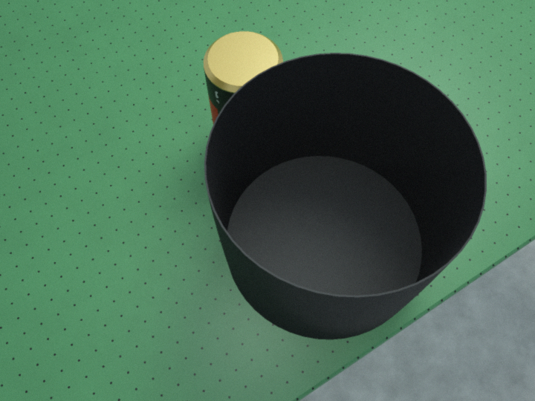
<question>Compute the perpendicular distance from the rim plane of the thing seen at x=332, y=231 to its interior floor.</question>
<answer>0.14 meters.</answer>
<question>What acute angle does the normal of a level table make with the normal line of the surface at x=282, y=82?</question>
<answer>89 deg.</answer>
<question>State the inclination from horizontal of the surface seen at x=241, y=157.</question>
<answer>88 deg.</answer>
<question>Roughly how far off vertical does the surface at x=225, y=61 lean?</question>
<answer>90 deg.</answer>
